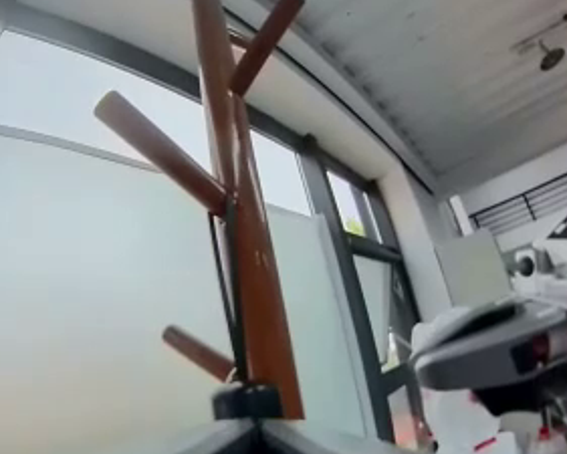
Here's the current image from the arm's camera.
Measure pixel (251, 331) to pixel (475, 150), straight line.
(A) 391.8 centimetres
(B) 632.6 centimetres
A
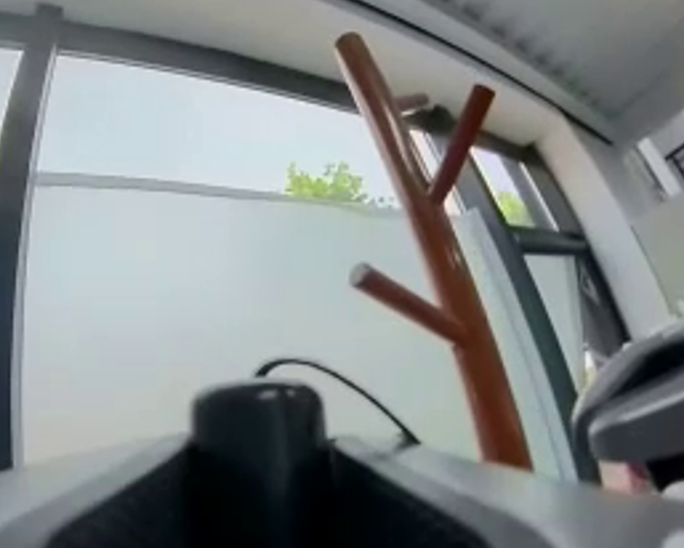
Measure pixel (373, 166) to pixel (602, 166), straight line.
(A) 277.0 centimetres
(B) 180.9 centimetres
B
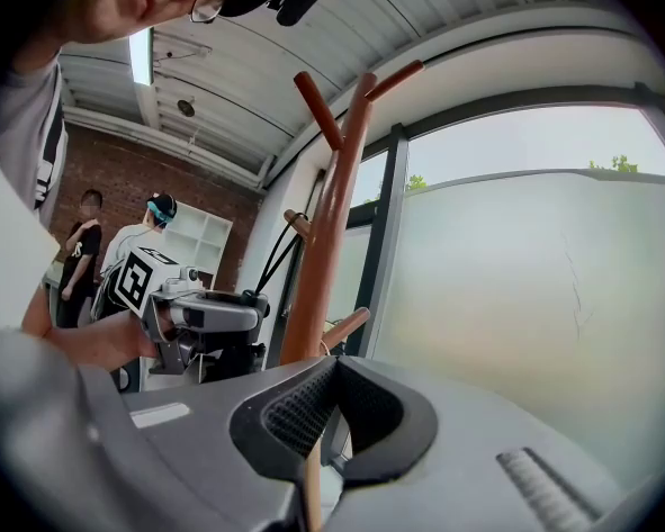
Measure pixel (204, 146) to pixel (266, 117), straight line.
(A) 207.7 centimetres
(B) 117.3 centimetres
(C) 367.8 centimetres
B
